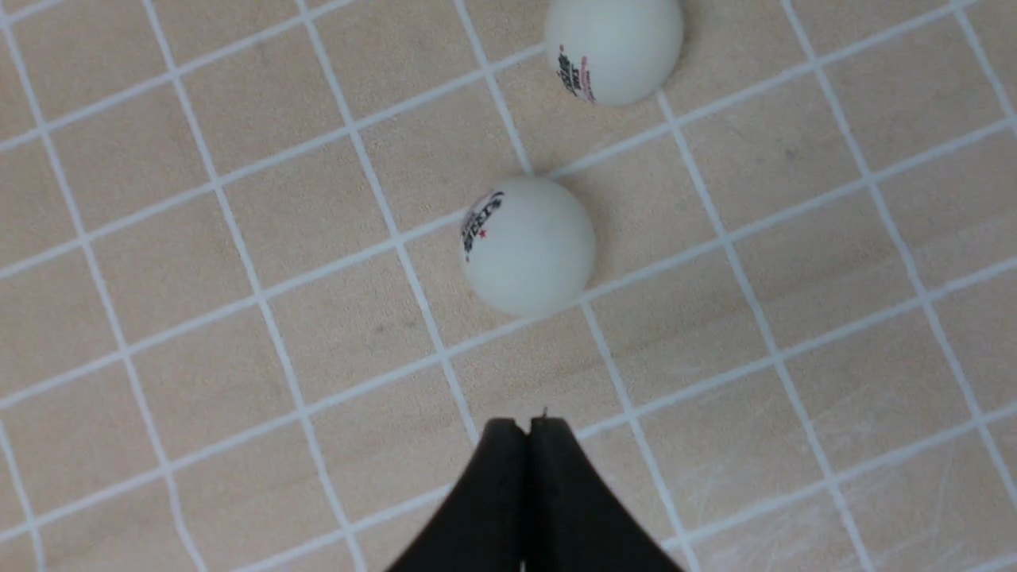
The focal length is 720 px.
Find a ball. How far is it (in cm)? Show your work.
Pixel: (527, 243)
Edges: (527, 176), (527, 317)
Apparent size = 317 - 176 = 141 px
Physical size ≈ 3.9 cm
Distance from the camera = focal length * physical size / apparent size = 720 * 3.9 / 141 = 19.9 cm
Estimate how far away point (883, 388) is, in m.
0.218
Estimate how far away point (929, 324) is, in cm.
21.8
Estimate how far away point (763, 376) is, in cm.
22.0
